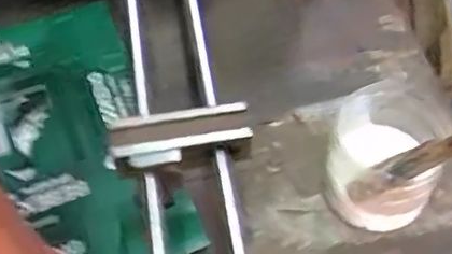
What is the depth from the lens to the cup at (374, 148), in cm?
51.1
